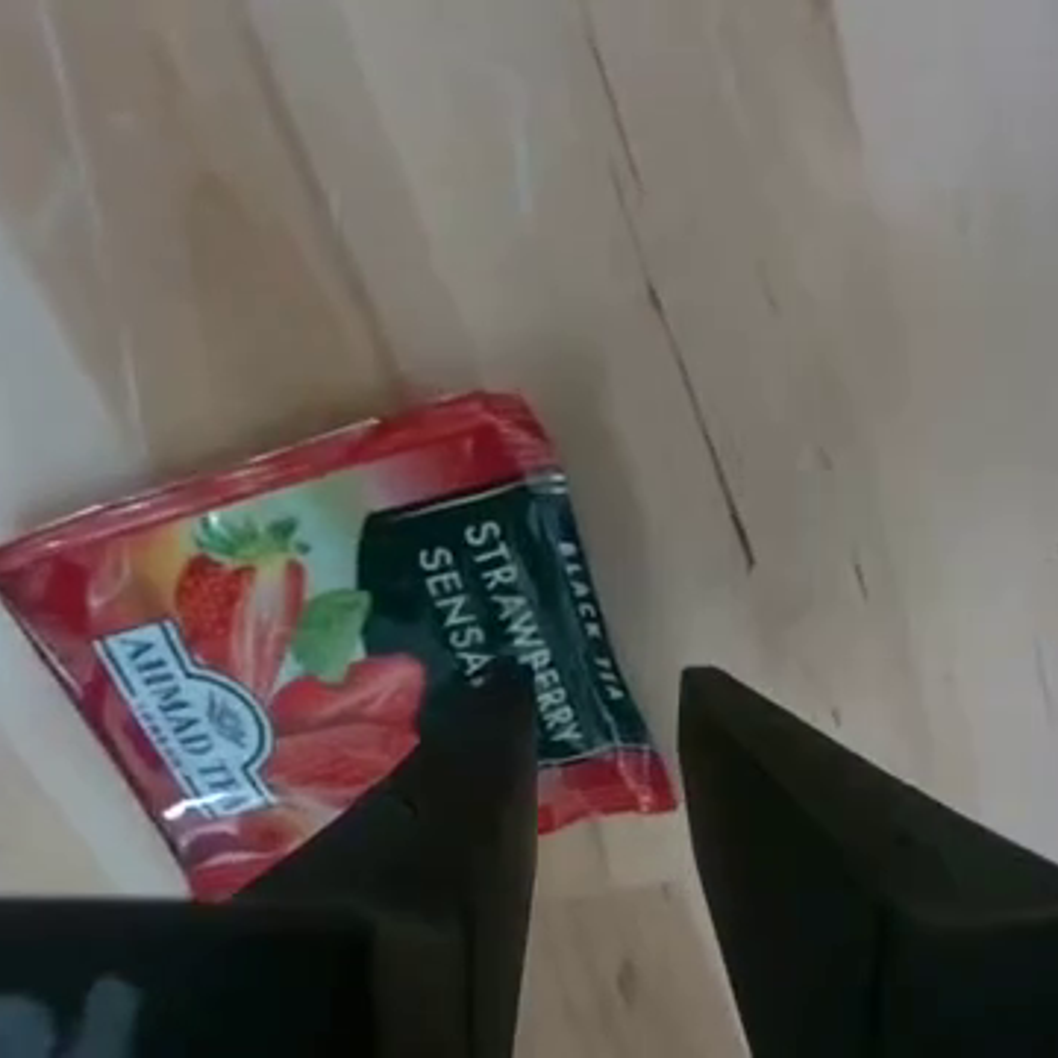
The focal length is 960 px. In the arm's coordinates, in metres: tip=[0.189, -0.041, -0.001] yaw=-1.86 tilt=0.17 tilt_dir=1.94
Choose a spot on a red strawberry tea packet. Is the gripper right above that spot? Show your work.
Red strawberry tea packet: at (283, 603)
Spot straight below the gripper: (614, 648)
Gap right in the picture ≈ -0.041 m
Gap up in the picture ≈ 0.004 m
Picture right, in the arm's axes = (cos(yaw), sin(yaw)) = (cos(-1.86), sin(-1.86)) = (-0.285, -0.958)
Picture up, in the arm's axes = (-sin(yaw), cos(yaw)) = (0.958, -0.285)
Move = gap right × picture right + gap up × picture up = -0.041 × (-0.285, -0.958) + 0.004 × (0.958, -0.285) = (0.016, 0.038) m
Goal = tip + move = (0.189, -0.041) + (0.016, 0.038) = (0.205, -0.003) m
Distance to move = √(0.016² + 0.038²) = 0.041 m
Lined up (within 0.02 m)? 0.041 ≥ 0.02, so no
